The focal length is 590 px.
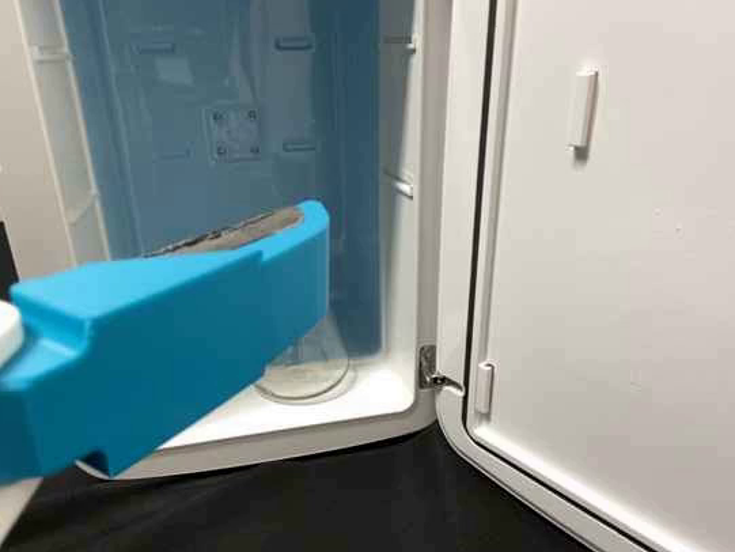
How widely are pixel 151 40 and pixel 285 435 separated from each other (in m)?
0.332

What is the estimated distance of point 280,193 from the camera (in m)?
0.551

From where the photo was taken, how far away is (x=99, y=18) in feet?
1.511

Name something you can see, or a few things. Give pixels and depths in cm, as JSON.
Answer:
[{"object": "door", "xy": [620, 239], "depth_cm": 28.9}, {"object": "flask", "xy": [310, 370], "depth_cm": 47.2}]

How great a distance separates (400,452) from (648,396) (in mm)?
185

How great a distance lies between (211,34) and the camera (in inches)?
19.35

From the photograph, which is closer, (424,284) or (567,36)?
(567,36)

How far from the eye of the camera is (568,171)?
0.994 ft

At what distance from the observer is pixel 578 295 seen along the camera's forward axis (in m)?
0.314

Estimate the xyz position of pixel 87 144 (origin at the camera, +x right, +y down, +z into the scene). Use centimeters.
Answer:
(-19.3, -9.0, 40.7)

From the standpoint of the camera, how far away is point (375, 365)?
0.484m

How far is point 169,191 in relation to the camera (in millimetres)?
526

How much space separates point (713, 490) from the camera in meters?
0.280

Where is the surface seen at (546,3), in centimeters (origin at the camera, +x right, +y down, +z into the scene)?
(8.5, -13.0, 29.3)

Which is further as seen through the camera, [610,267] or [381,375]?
[381,375]

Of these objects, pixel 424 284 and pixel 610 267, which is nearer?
pixel 610 267

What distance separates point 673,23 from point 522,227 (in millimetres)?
117

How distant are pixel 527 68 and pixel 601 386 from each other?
0.168 metres
